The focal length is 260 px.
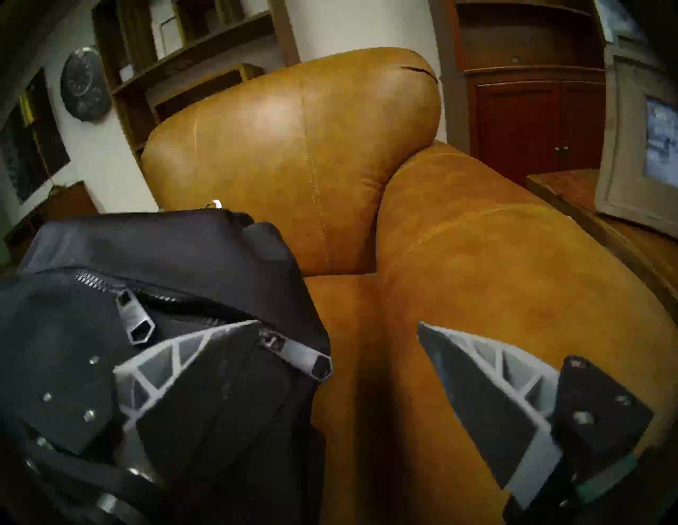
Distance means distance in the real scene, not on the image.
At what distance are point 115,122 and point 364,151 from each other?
212.7 centimetres

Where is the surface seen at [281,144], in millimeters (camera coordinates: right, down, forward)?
(-113, -239, 531)

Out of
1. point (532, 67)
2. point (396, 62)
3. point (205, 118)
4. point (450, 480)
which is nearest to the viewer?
point (450, 480)

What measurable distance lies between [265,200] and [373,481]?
1.680 feet

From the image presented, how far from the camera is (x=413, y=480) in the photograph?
143mm

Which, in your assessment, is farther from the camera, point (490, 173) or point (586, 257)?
point (490, 173)

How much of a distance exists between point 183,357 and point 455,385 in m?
0.092

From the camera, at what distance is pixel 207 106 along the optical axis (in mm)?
600

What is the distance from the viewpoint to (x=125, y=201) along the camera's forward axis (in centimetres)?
194.4

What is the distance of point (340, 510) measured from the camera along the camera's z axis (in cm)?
19.4

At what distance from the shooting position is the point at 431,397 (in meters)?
0.162

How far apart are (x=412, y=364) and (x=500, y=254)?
0.391 feet

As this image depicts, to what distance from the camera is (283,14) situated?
110.3 cm

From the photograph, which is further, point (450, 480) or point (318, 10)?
point (318, 10)

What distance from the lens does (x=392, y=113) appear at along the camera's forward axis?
51.6cm

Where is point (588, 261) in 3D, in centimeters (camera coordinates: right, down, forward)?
(20.4, 0.4, 17.4)

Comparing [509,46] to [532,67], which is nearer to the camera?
[532,67]

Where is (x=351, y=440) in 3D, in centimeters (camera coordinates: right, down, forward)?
(1.6, 19.0, 24.7)

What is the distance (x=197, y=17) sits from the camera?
1.139 meters

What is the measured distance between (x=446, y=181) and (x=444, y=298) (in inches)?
9.48

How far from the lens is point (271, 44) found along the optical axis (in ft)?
4.203

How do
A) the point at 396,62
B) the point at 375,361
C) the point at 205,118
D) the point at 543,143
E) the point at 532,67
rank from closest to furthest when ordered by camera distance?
the point at 375,361 → the point at 396,62 → the point at 205,118 → the point at 532,67 → the point at 543,143

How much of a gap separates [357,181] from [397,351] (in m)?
0.391
